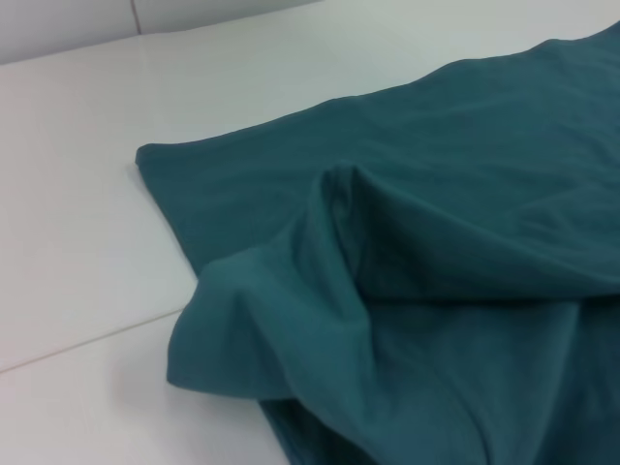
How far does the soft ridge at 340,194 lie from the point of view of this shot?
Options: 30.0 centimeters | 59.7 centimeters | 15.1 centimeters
30.0 centimeters
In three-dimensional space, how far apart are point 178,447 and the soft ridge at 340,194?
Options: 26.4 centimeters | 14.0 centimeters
14.0 centimeters
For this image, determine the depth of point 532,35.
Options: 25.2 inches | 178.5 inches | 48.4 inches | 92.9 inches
25.2 inches
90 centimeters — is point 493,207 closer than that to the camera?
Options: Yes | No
Yes
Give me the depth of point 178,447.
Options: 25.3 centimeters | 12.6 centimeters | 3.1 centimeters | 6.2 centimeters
25.3 centimeters
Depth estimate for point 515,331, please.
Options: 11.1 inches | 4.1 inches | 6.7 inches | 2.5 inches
11.1 inches
